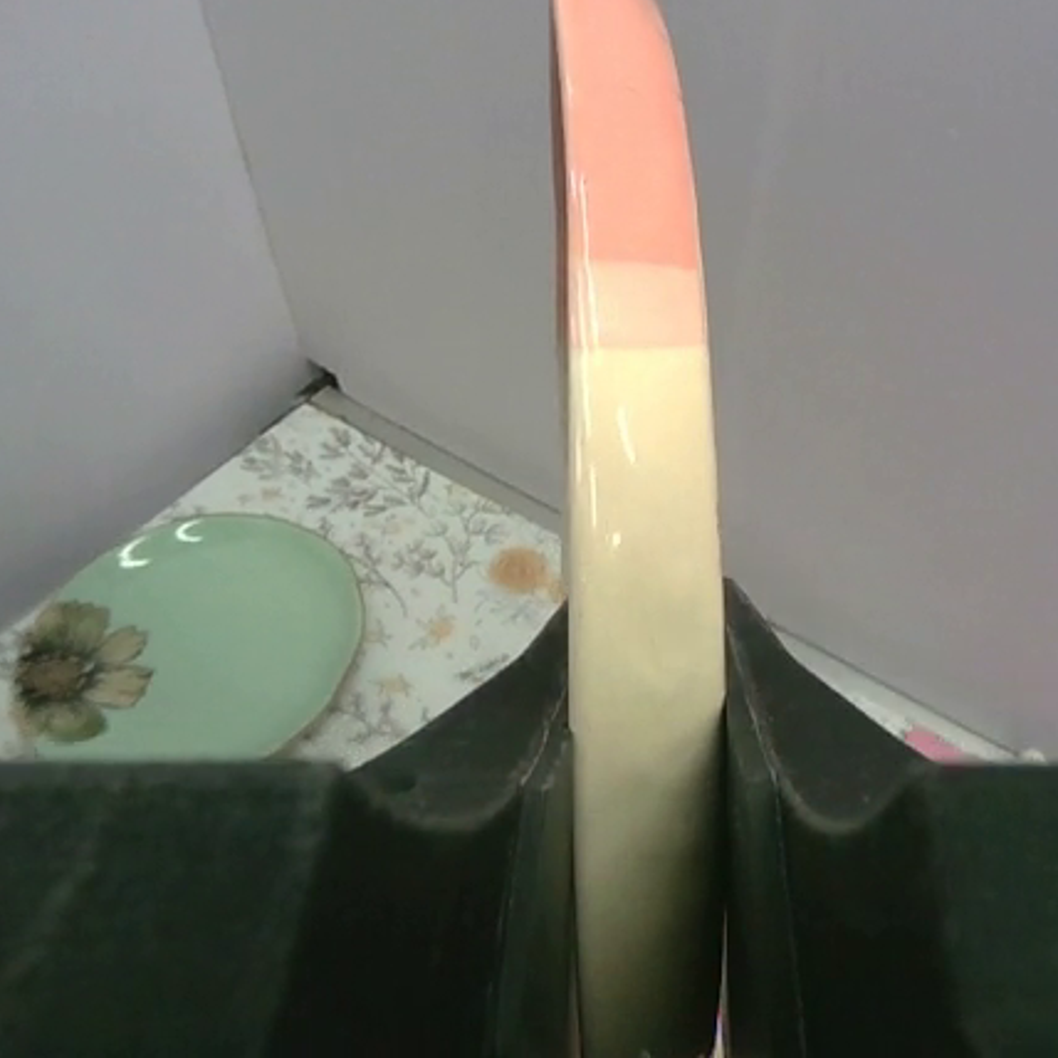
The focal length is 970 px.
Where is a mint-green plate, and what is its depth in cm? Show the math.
Position in the image: (203, 639)
Edges: (23, 637), (359, 637)
Apparent size = 359 − 23 = 336 px
True size ≈ 19.6 cm
Distance from the camera = focal length × true size / apparent size = 970 × 19.6 / 336 = 56.6 cm
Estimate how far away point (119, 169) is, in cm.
58.3
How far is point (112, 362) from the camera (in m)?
0.632
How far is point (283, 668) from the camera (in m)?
0.596
